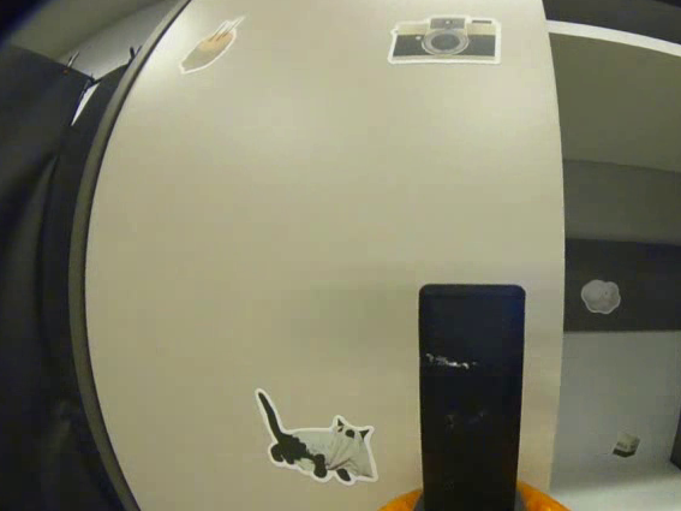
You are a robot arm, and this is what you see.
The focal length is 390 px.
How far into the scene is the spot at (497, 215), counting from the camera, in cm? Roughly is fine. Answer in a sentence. Relative to the camera, the spot at (497, 215) sits at a depth of 13 cm.
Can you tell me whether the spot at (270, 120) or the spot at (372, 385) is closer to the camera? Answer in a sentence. Weighing the spot at (270, 120) against the spot at (372, 385) for camera distance, the nearer is the spot at (372, 385).
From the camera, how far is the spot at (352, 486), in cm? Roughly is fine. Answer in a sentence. In camera coordinates, the spot at (352, 486) has a depth of 14 cm.
